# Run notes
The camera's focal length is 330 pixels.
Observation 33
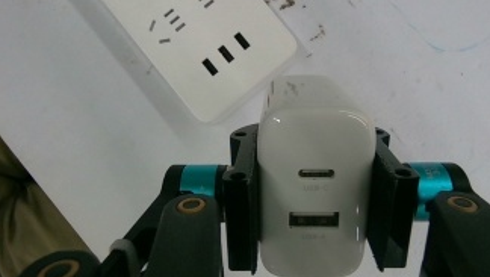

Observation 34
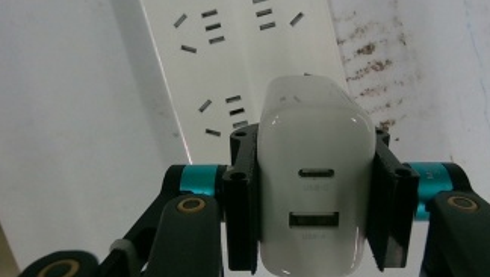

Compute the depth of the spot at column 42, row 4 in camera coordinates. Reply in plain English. The z-distance from the camera to the spot at column 42, row 4 is 19.0cm.
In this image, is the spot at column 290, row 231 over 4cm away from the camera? Yep.
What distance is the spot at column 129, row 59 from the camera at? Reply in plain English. The spot at column 129, row 59 sits 19.1cm from the camera.
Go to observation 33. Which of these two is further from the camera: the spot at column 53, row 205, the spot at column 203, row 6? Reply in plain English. Checking the spot at column 53, row 205 against the spot at column 203, row 6, the farther from the camera turns out to be the spot at column 53, row 205.
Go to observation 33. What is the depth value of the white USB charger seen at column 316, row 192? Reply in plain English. From the lens, the white USB charger seen at column 316, row 192 is about 8.5cm away.
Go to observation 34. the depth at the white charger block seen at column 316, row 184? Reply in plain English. From the lens, the white charger block seen at column 316, row 184 is about 8.4cm away.
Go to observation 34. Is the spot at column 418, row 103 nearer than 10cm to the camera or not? Nope.
